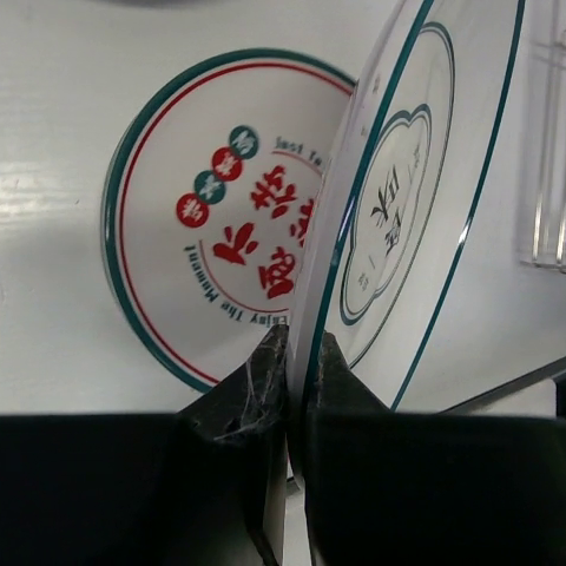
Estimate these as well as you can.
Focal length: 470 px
sideways move needed to align with the white red-lettered plate at pixel [216, 236]?
A. left by 2.3 in B. right by 2.3 in
A
Determine if the end effector, advanced 2 in along its pointing direction, would still be short of the white red-lettered plate at pixel [216, 236].
A. No B. Yes
B
